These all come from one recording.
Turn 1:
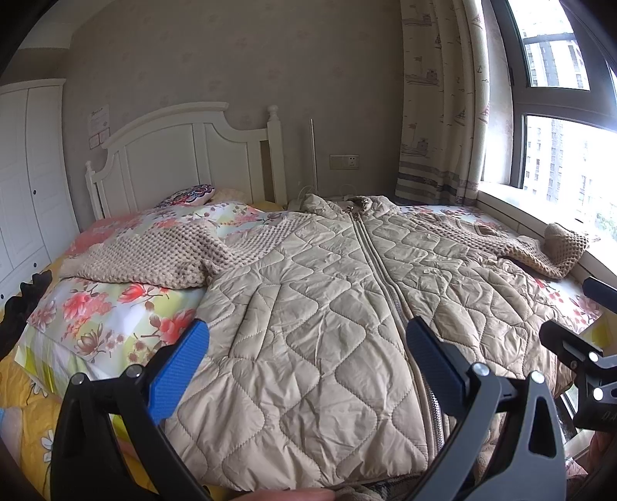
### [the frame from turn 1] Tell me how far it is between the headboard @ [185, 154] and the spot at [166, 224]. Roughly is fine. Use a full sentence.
The headboard @ [185, 154] and the spot at [166, 224] sit about 37 inches from each other.

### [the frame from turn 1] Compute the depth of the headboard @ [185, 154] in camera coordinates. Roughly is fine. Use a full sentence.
The photo places the headboard @ [185, 154] at a depth of 47 inches.

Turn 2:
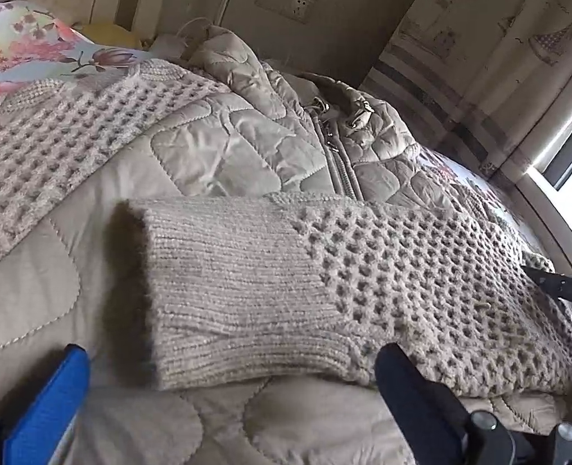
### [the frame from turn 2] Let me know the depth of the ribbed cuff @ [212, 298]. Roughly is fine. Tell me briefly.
The depth at the ribbed cuff @ [212, 298] is 5 inches.

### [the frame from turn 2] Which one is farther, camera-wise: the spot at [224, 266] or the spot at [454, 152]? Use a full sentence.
When the spot at [224, 266] and the spot at [454, 152] are compared by camera distance, the farther is the spot at [454, 152].

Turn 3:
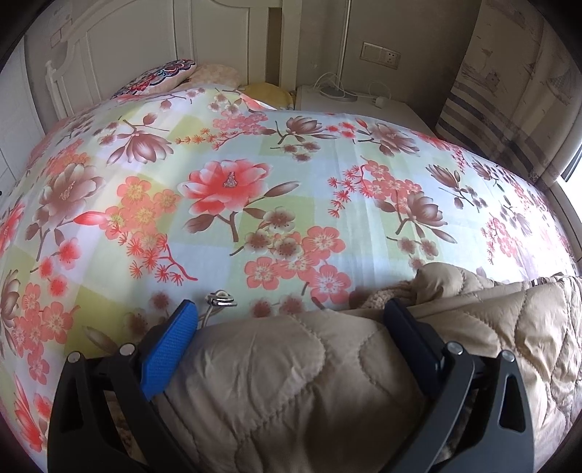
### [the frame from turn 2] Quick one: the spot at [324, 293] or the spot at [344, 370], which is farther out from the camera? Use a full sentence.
Checking the spot at [344, 370] against the spot at [324, 293], the farther from the camera turns out to be the spot at [324, 293].

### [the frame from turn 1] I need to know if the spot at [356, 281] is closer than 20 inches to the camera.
yes

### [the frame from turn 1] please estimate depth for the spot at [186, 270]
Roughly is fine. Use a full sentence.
The spot at [186, 270] has a depth from the camera of 14 inches.

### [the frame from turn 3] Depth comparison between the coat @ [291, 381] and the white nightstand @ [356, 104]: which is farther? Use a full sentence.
Checking the coat @ [291, 381] against the white nightstand @ [356, 104], the farther from the camera turns out to be the white nightstand.

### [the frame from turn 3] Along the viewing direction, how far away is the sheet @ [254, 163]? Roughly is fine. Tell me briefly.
From the lens, the sheet @ [254, 163] is about 8 inches away.

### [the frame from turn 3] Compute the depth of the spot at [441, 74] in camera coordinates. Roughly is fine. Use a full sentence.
Measured from the camera, the spot at [441, 74] is 25 inches away.

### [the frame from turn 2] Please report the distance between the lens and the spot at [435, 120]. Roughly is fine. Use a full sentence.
By my estimate, the spot at [435, 120] is 30 inches from the camera.

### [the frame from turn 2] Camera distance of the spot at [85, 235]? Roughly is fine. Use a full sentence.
The photo places the spot at [85, 235] at a depth of 5 inches.

